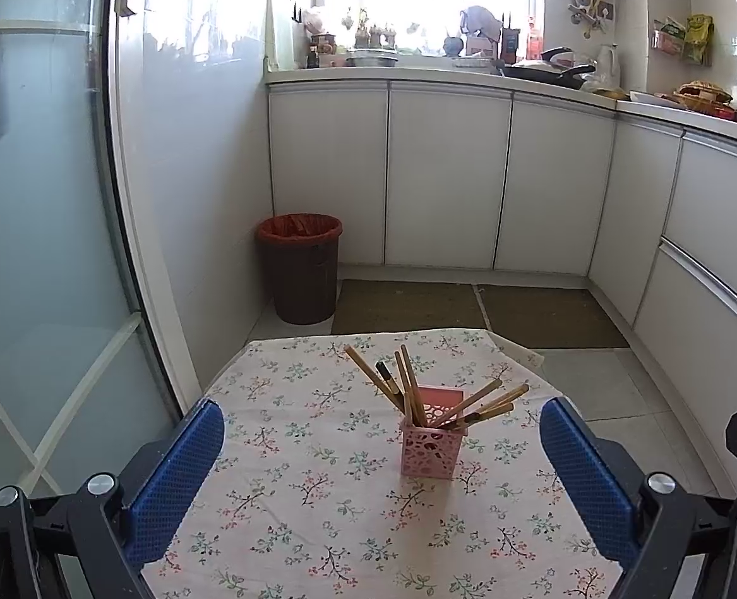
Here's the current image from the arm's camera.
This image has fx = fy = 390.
Tell me which of point <533, 293> and point <249, 486> is more distant from the lens. Reply in plain English. -> Between point <533, 293> and point <249, 486>, the more distant from the lens is point <533, 293>.
Checking: how far is point <584, 272> from my camera right now? Reply in plain English. -> The distance between the lens and point <584, 272> is 1.35m.
how far away is point <515, 52> from the camera in this shot
Reply in plain English. -> Looking through the camera, point <515, 52> is about 1.40m away.
Looking at this photo, what's the depth of point <448, 179>? Reply in plain English. -> The distance between the camera and point <448, 179> comes out to 1.23m.
What's the camera depth reading for point <676, 100>? Reply in plain English. -> From where the picture was taken, point <676, 100> is about 0.98m away.
How far off is point <527, 299> from whoever took this picture? Reply in plain English. -> The range from the camera to point <527, 299> is 1.35m.
What distance is there between point <249, 486> and point <527, 299>? Reply in plain English. -> The Euclidean distance from point <249, 486> to point <527, 299> measures 1.20m.
